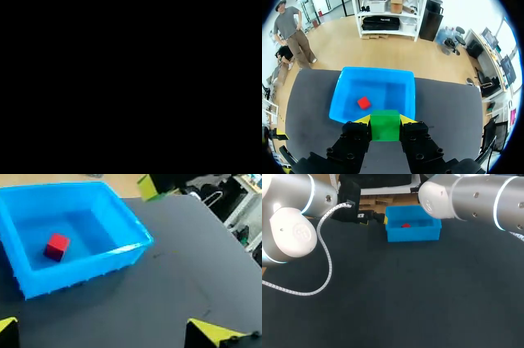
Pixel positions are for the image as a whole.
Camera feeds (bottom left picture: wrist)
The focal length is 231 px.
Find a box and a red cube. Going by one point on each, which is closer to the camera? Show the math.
Box: pixel (26, 212), depth ≈ 38.9 cm
Red cube: pixel (56, 246), depth ≈ 34.7 cm
Depths: 34.7 < 38.9
Closer: red cube
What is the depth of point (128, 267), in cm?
42.2
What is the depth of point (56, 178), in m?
1.848
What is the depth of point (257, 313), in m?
0.475
